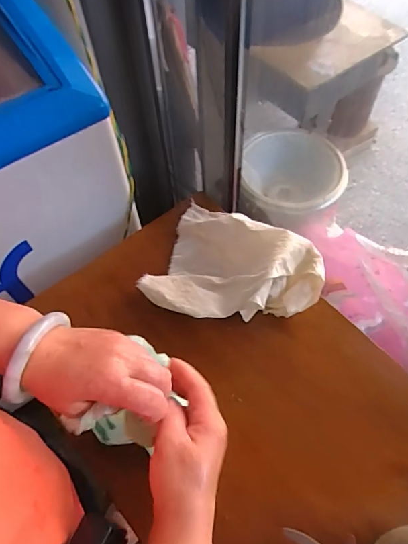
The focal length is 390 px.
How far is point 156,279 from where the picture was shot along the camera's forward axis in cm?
66.0

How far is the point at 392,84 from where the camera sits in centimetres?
208.5

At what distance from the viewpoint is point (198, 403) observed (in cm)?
31.2

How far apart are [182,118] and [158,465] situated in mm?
949

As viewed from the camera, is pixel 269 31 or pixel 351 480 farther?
pixel 269 31

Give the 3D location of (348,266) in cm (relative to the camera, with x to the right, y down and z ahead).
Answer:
(39.3, -0.5, 99.5)

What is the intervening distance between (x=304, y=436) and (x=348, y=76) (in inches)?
37.50

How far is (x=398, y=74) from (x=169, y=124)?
1.70 metres

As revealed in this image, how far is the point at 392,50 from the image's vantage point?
1386 mm

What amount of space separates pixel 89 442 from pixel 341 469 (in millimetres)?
359

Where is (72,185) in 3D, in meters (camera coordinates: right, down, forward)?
(-0.188, -0.123, 0.611)

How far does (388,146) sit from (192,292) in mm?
1529

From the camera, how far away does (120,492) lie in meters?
0.52

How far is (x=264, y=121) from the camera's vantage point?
1028 millimetres

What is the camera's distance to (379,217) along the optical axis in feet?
5.48

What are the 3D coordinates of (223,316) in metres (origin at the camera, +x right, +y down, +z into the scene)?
(0.039, 0.078, 0.627)

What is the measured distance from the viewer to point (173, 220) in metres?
0.75

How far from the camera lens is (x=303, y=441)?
1.794ft

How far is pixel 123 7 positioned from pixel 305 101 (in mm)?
478
